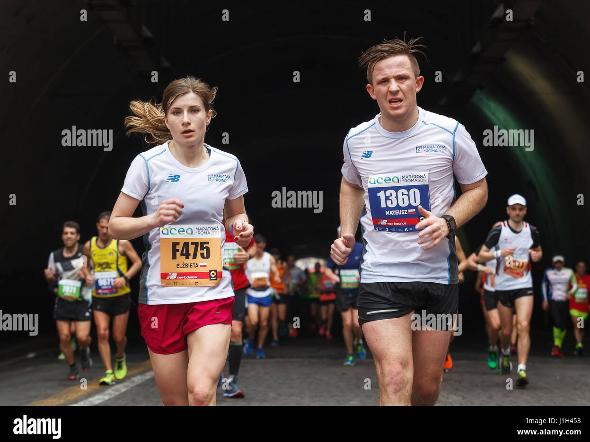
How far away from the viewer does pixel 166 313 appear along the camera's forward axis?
4368 mm

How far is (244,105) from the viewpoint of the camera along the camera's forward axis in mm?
23838

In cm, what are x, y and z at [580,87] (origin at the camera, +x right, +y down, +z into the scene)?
(574, -270, 1564)

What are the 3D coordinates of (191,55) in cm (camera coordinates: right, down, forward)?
(-247, -397, 1867)

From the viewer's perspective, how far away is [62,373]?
11920mm

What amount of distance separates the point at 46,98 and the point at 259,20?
18.0ft

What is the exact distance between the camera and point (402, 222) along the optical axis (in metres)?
4.40

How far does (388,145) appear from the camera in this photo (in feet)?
14.8

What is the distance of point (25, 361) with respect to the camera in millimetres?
14017

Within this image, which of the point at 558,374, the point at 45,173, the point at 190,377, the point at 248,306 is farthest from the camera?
the point at 45,173

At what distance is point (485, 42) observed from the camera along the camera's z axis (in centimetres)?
1483

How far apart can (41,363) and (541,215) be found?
1425 centimetres

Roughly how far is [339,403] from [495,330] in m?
4.27

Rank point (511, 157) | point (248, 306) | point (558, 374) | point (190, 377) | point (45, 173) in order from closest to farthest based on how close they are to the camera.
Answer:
point (190, 377), point (558, 374), point (248, 306), point (45, 173), point (511, 157)

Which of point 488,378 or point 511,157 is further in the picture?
point 511,157

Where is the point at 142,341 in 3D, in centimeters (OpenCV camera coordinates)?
(-352, 278, 1797)

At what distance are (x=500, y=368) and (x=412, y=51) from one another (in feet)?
25.9

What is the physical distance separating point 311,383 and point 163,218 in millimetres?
6600

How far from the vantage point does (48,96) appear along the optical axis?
51.1 feet

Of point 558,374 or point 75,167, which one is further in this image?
point 75,167

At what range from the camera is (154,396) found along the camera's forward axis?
8.76m

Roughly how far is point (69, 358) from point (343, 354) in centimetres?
600

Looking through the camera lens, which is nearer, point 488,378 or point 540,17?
point 488,378
